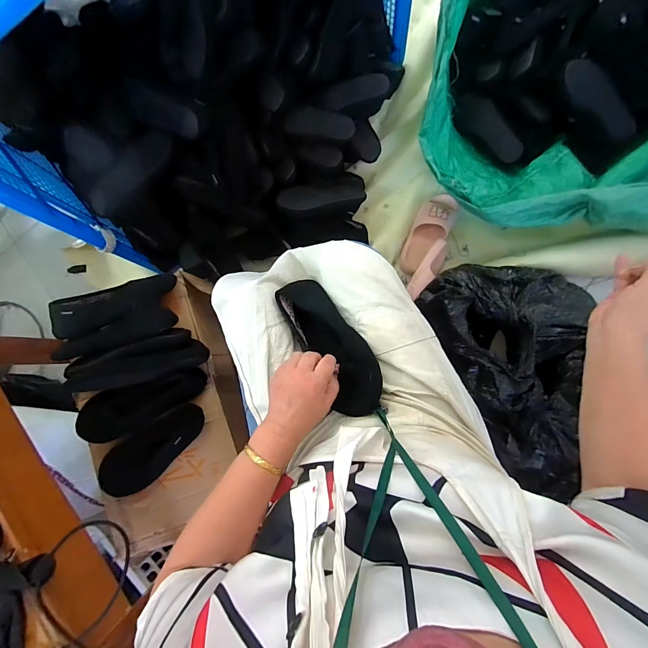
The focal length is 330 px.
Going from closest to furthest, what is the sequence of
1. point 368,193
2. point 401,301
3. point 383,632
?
point 383,632 → point 401,301 → point 368,193

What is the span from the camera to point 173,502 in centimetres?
68.8

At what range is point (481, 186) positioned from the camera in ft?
2.872

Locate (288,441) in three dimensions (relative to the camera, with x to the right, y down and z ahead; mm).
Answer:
(-46, 151, 422)

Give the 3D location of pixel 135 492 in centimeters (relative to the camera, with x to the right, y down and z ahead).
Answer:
(-39.6, 35.5, 68.8)

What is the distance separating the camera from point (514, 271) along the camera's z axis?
823 millimetres

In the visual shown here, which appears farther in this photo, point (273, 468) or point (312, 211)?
point (312, 211)

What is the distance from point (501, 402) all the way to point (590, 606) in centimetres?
52.1

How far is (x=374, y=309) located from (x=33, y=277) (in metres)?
1.191

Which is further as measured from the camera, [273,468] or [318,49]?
[318,49]

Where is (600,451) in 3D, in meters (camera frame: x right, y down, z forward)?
(0.320, 0.147, 0.378)

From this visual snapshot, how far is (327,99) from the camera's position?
0.799 metres

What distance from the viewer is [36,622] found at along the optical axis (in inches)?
15.78

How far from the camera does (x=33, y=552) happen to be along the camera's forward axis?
1.445ft

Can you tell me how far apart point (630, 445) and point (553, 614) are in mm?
277

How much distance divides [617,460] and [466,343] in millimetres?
321

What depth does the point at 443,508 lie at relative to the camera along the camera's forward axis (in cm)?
26.4

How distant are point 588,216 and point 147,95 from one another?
1048mm

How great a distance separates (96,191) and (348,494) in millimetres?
852

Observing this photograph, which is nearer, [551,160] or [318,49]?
[318,49]

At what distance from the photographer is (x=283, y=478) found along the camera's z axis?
0.451 meters

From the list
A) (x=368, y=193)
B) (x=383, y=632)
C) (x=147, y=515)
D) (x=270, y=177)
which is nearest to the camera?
(x=383, y=632)

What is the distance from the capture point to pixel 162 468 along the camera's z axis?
68.4 centimetres
